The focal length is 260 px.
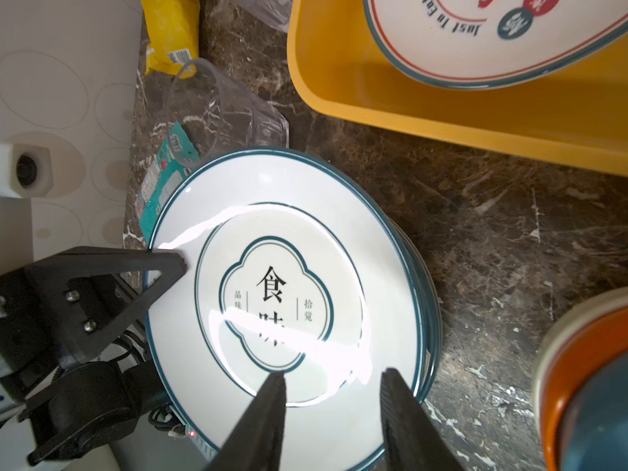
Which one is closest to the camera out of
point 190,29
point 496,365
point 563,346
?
point 563,346

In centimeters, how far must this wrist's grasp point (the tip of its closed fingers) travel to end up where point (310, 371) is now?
8.9

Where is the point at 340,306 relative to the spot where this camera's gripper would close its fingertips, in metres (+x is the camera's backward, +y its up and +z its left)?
(-0.067, 0.009, -0.010)

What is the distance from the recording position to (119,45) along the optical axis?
50.1 cm

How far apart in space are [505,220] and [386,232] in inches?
4.20

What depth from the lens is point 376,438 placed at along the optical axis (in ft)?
0.479

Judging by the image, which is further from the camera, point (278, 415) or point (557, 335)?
point (557, 335)

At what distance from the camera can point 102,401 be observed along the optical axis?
12.65 inches

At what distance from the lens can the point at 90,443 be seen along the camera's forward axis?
0.314 m

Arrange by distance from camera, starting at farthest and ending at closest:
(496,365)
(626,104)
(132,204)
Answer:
(132,204) → (496,365) → (626,104)

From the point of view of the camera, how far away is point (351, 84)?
219 mm

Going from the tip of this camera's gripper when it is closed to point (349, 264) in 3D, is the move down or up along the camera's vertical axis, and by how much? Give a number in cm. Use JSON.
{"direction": "up", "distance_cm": 3.4}

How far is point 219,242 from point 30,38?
0.507m

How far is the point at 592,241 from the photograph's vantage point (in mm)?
149

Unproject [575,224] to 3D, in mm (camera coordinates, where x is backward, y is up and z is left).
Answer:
(-153, 7, -165)

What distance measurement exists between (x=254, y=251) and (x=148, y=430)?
1.691 feet

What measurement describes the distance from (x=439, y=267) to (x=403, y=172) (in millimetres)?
78

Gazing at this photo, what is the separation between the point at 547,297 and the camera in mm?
163

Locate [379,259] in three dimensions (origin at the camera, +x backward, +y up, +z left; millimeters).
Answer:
(-139, -12, -35)

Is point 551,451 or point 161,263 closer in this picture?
point 551,451

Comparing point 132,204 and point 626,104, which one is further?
point 132,204

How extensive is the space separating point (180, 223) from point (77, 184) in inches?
18.64

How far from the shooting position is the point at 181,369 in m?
0.213

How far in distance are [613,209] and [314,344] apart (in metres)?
0.197

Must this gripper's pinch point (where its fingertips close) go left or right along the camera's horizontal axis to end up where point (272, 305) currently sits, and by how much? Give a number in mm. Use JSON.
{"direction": "left", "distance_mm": 34}

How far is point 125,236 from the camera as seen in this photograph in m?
0.538

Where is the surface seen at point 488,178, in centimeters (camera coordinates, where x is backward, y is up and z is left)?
(-18.0, 3.8, -12.6)
